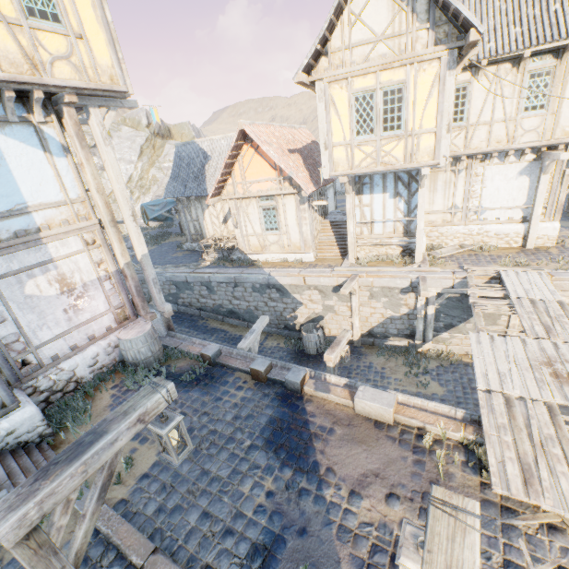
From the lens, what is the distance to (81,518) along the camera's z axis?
8.42ft

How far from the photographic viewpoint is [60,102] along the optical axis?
6913 mm

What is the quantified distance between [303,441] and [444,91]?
1018 cm

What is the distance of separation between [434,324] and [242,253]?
9.84 m

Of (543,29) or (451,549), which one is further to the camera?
(543,29)

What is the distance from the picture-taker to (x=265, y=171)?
13356 millimetres

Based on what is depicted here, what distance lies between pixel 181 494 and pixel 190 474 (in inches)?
13.6

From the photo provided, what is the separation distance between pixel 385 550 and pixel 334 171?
33.6 ft

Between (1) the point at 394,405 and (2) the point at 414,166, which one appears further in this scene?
(2) the point at 414,166

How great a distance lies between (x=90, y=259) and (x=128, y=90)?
449 centimetres

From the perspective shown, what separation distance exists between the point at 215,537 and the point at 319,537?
1544 mm

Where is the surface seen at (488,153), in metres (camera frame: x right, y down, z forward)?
(8.21, -5.27, 11.81)

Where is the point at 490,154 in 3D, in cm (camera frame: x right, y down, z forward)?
(830, -525, 1184)

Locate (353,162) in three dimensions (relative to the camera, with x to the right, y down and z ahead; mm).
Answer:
(2422, -4250, 10298)

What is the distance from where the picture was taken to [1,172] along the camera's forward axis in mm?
6272

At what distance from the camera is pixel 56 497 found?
7.40 ft

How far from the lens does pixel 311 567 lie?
389cm

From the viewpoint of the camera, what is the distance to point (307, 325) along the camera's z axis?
13.4 metres

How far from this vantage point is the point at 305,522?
438 cm

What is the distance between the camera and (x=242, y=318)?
15.3m

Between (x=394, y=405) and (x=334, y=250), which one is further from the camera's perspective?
(x=334, y=250)

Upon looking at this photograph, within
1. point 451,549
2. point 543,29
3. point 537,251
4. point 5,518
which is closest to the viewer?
point 451,549

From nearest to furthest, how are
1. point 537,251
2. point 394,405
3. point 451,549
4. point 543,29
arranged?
point 451,549 < point 394,405 < point 543,29 < point 537,251
